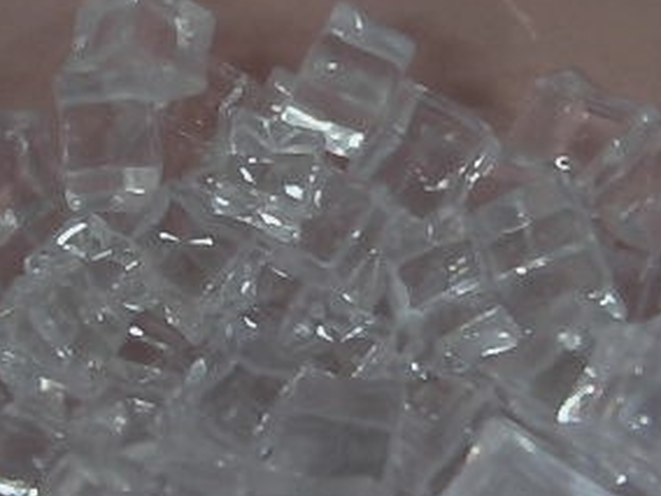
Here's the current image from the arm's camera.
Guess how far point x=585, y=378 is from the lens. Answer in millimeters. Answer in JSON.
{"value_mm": 174}

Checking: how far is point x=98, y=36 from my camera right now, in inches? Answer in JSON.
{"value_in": 9.0}

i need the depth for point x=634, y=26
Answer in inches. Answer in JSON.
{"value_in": 8.6}

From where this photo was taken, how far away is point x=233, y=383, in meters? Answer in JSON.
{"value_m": 0.187}

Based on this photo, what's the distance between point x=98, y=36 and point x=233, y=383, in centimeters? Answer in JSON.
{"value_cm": 8.6}

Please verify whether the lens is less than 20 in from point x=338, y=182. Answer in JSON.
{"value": true}

